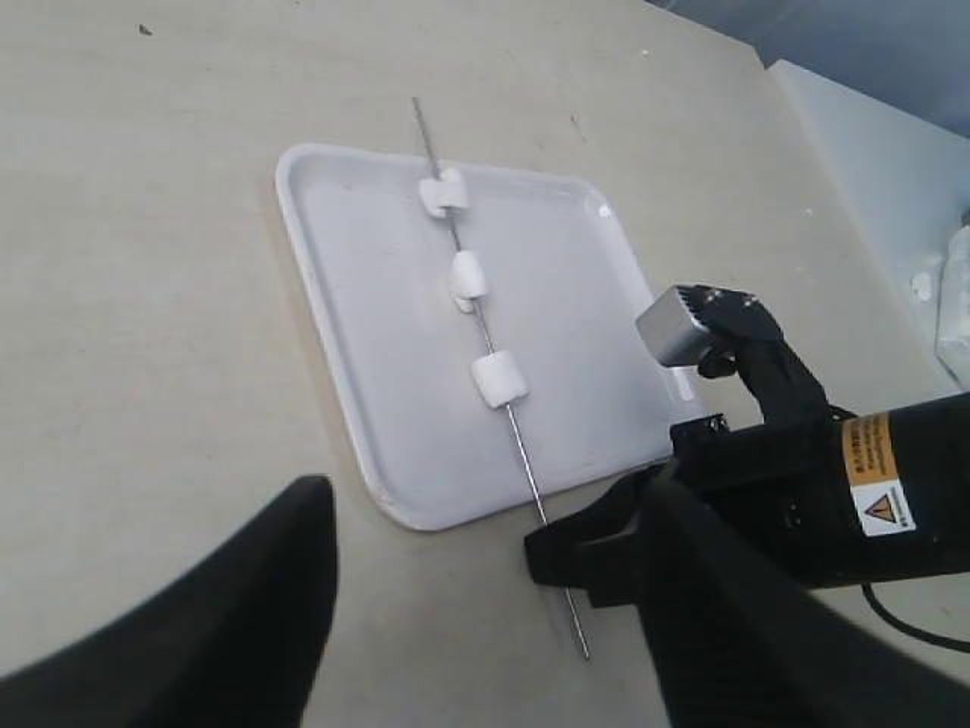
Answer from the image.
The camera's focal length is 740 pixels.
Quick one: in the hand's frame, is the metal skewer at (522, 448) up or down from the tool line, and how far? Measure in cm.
down by 11.3cm
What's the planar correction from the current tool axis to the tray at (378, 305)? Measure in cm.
left by 5.2cm, then down by 4.2cm
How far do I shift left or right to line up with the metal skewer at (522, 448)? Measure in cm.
right by 1.8cm
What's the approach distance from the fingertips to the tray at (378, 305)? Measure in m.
0.236m
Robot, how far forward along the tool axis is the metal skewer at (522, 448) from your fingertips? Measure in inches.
8.9in
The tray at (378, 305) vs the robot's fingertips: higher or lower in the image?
higher
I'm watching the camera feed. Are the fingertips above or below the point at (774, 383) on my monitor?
below
